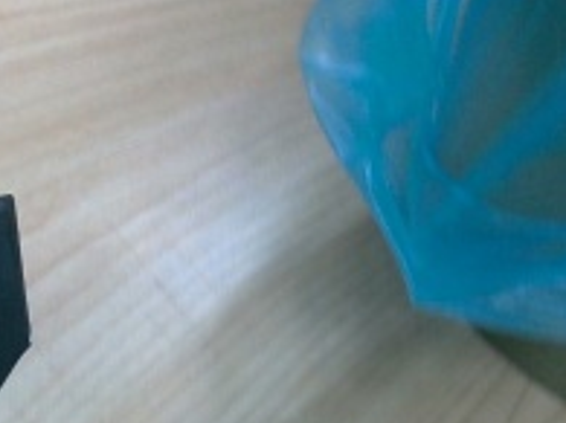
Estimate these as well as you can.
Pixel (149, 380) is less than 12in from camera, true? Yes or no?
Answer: yes
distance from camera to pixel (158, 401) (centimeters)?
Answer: I'd say 16.1cm.
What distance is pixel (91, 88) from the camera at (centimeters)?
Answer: Close to 22.1cm.
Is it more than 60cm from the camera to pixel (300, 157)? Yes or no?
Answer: no
